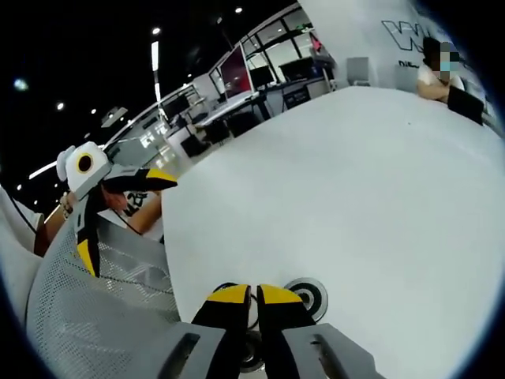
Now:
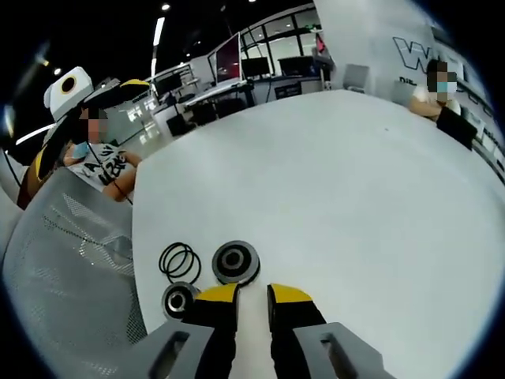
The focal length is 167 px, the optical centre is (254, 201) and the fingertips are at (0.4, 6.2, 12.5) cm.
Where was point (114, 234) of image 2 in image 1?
[141, 266]
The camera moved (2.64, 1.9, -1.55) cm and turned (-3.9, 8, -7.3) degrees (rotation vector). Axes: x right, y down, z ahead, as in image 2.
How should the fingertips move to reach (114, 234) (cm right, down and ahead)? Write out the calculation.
Match in image 1: (141, 266)
Lens distortion: too large to triangulate
Depth by eye ~ 20.9 cm
Right of the camera ~ -24.0 cm
Down from the camera ~ 5.6 cm
From the fingertips = (right, down, depth) - fingertips = (-24.0, 5.6, 20.9) - (0.4, 6.2, 12.5) = (-24.4, -0.6, 8.4) cm
Between the fingers? no
